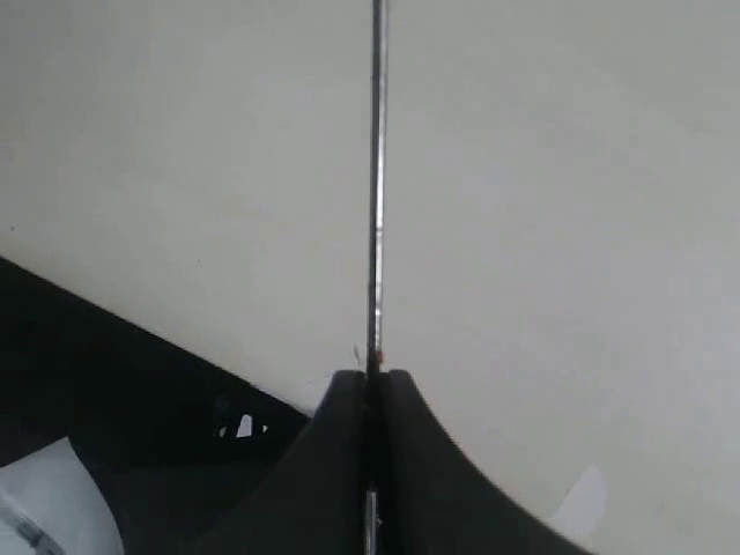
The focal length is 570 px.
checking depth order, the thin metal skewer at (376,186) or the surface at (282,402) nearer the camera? The thin metal skewer at (376,186)
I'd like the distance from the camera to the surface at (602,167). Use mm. Roughly 226 mm
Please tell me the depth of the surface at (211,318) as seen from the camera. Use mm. Roughly 266 mm
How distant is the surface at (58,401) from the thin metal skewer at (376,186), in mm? Roughly 257 mm
